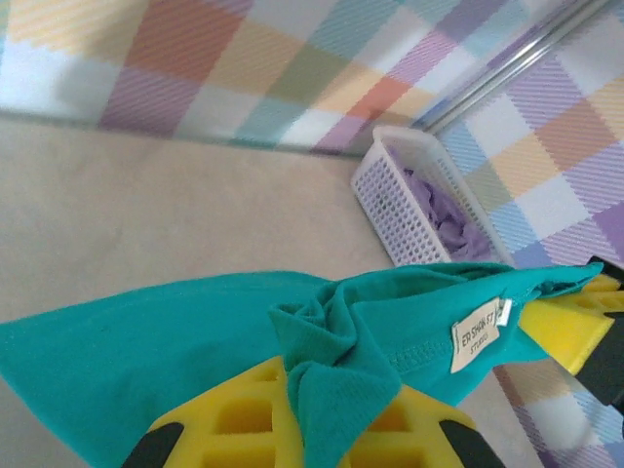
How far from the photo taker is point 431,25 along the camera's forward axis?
0.50 meters

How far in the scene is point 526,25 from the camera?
61.0 cm

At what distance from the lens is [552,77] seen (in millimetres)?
653

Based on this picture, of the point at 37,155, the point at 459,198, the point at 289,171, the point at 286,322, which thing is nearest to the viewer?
the point at 286,322

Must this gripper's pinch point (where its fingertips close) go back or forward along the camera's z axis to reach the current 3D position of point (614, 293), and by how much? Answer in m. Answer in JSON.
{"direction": "forward", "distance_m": 0.116}

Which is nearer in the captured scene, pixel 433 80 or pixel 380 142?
pixel 380 142

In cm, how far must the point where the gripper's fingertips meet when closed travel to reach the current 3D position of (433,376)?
5.2

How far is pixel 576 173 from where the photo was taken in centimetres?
64.3

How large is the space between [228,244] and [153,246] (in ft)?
0.29

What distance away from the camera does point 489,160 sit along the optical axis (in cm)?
73.1

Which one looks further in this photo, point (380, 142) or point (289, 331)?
point (380, 142)

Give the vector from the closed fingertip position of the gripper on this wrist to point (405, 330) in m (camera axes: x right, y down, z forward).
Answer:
(0.028, -0.008, 0.018)

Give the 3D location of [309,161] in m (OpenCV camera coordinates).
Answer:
(0.005, -0.121, 0.626)

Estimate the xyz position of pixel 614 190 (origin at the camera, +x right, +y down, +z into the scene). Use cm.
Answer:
(49.8, -7.2, 61.1)

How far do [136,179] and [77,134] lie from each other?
0.07 meters

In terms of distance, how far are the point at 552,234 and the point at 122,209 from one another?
27.05 inches

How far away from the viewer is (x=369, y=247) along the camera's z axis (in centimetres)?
61.7

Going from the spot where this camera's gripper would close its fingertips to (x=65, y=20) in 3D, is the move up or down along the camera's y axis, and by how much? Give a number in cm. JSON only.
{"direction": "up", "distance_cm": 20.3}

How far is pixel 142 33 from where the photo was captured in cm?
33.5

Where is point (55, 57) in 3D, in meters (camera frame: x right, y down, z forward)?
(-0.212, -0.150, 0.319)

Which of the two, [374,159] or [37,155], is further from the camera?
[374,159]

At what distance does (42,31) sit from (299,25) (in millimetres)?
235

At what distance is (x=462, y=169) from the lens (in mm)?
767

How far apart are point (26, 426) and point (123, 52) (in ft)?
1.01

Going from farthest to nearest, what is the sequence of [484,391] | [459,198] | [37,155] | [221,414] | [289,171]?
[459,198] → [484,391] → [289,171] → [37,155] → [221,414]

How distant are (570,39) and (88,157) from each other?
2.454 feet

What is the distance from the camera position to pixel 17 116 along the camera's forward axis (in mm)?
348
